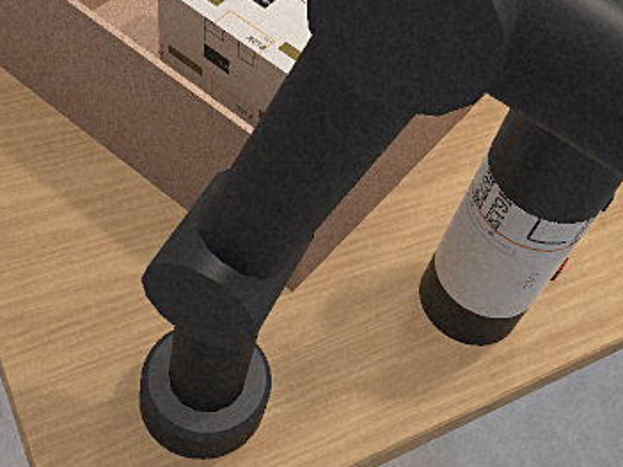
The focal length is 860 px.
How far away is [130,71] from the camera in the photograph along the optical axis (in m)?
0.56

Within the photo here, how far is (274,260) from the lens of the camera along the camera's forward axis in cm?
37.2

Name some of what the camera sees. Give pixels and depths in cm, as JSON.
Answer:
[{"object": "bottle", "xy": [531, 199], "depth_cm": 47.9}]

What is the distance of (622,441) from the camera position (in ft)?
4.54

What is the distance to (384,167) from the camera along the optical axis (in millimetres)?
605

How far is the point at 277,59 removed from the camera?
59.9cm

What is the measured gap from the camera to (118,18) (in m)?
0.72

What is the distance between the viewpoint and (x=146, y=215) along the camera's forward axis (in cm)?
62.1

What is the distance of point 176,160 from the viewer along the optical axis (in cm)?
59.7

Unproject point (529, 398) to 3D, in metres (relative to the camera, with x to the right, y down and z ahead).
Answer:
(0.353, 0.266, 1.399)

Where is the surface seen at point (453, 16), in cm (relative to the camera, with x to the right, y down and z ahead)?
(3.8, -5.8, 22.4)
